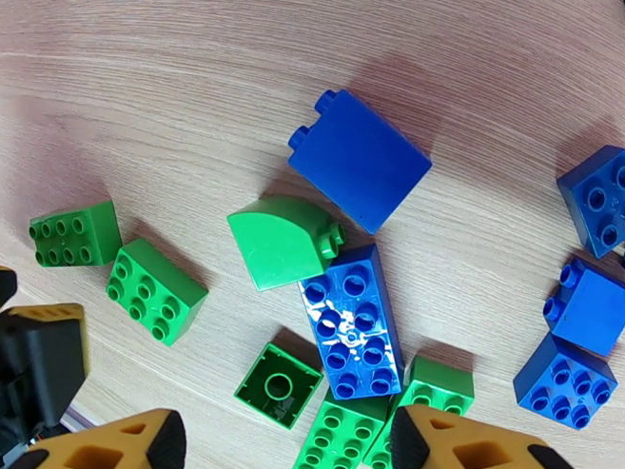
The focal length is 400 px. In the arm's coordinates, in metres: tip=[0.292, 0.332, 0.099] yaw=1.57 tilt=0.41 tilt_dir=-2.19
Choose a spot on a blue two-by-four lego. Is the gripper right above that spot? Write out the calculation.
Blue two-by-four lego: at (350, 322)
Spot straight below the gripper: (347, 311)
Error right in the picture: about 0.001 m
Error up in the picture: about -0.004 m
Picture right, in the arm's axes = (cos(yaw), sin(yaw)) = (cos(1.57), sin(1.57)) = (0.001, 1.000)
Picture up, in the arm's axes = (-sin(yaw), cos(yaw)) = (-1.000, 0.001)
Move = error right * picture right + error up * picture up = 0.001 * (0.001, 1.000) + (-0.004) * (-1.000, 0.001) = (0.004, 0.001) m
Target = tip + move = (0.292, 0.332) + (0.004, 0.001) = (0.296, 0.333) m
Distance to move = sqrt(0.004^2 + 0.001^2) = 0.004 m
Lined up (within 0.02 m)? 0.004 < 0.02, so yes
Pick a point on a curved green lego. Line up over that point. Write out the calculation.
Curved green lego: at (283, 240)
Spot straight below the gripper: (347, 311)
Error right in the picture: about -0.022 m
Error up in the picture: about 0.031 m
Picture right, in the arm's axes = (cos(yaw), sin(yaw)) = (cos(1.57), sin(1.57)) = (0.001, 1.000)
Picture up, in the arm's axes = (-sin(yaw), cos(yaw)) = (-1.000, 0.001)
Move = error right * picture right + error up * picture up = -0.022 * (0.001, 1.000) + 0.031 * (-1.000, 0.001) = (-0.031, -0.022) m
Target = tip + move = (0.292, 0.332) + (-0.031, -0.022) = (0.261, 0.310) m
Distance to move = sqrt((-0.031)^2 + (-0.022)^2) = 0.038 m
Already lined up (within 0.02 m)? 0.038 >= 0.02, so no
